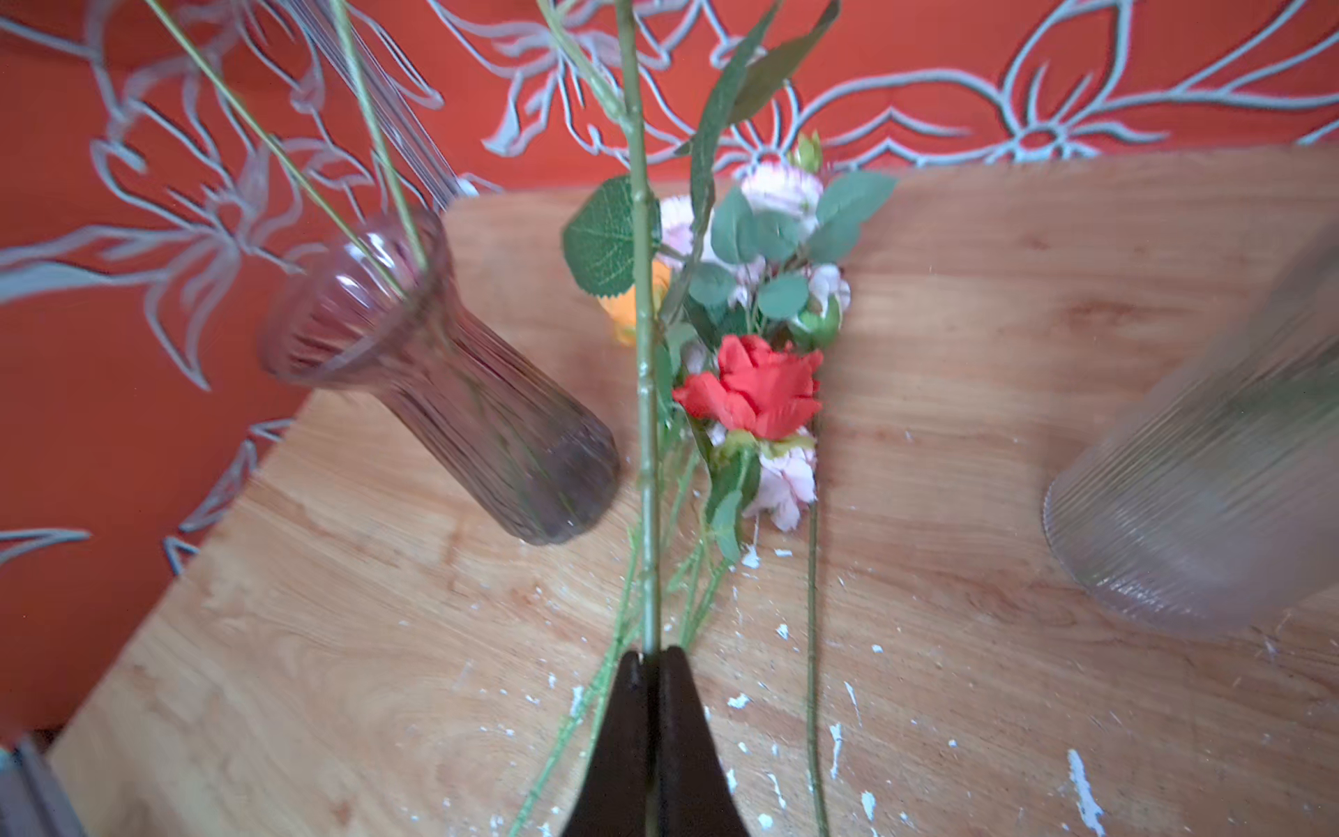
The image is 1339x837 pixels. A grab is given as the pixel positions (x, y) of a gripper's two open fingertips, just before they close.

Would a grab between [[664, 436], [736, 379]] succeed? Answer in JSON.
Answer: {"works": false, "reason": "finger_hits_object"}

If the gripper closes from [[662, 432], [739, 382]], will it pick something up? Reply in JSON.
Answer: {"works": false, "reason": "finger_hits_object"}

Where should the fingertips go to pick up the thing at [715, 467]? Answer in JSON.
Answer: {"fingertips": [[690, 450], [710, 368]]}

